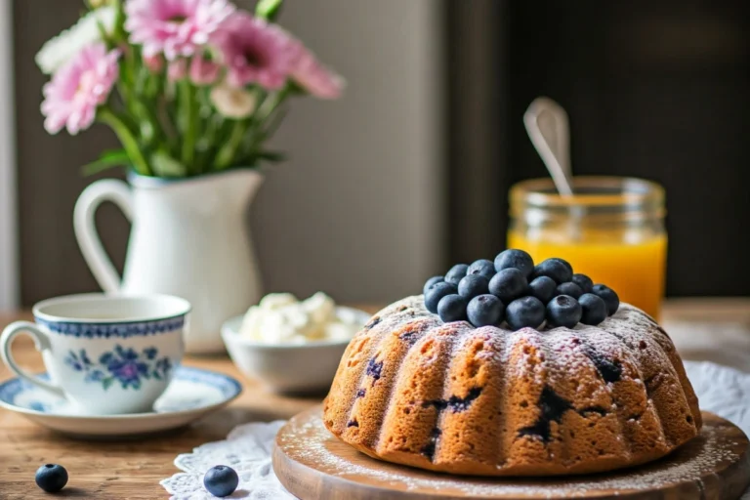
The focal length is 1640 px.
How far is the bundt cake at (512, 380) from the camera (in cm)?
83.1
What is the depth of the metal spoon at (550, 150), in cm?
123.3
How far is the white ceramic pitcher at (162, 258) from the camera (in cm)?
116.6
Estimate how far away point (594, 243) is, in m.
1.197
